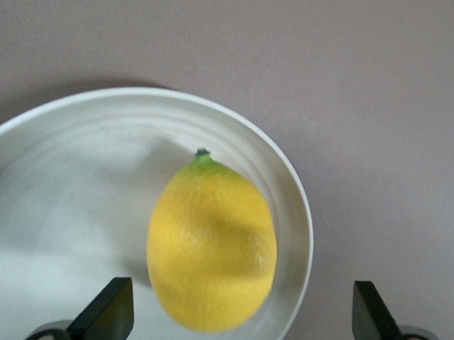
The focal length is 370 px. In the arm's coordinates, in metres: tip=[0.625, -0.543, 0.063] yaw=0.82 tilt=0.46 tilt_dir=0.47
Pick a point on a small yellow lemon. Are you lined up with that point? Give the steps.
Small yellow lemon: at (211, 245)
Spot straight below the gripper: (243, 298)
Offset right in the picture ≈ -0.011 m
Offset up in the picture ≈ 0.027 m
Picture right, in the arm's axes = (cos(yaw), sin(yaw)) = (cos(0.82), sin(0.82)) = (0.682, 0.731)
Picture up, in the arm's axes = (-sin(yaw), cos(yaw)) = (-0.731, 0.682)
Move = offset right · picture right + offset up · picture up = -0.011 · (0.682, 0.731) + 0.027 · (-0.731, 0.682) = (-0.027, 0.010) m
Goal = tip + move = (0.625, -0.543) + (-0.027, 0.010) = (0.598, -0.533) m
Length of the move = √((-0.027)² + 0.010²) = 0.029 m
Lined up (within 0.02 m)? 0.029 ≥ 0.02, so no
